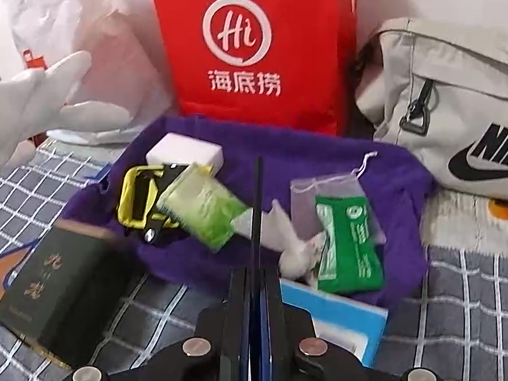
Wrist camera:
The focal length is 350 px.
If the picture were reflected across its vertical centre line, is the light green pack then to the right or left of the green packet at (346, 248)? right
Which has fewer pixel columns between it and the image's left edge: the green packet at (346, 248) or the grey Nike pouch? the green packet
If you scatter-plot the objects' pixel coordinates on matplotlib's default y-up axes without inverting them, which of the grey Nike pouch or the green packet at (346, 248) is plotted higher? the green packet
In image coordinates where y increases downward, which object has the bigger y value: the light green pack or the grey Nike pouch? the light green pack
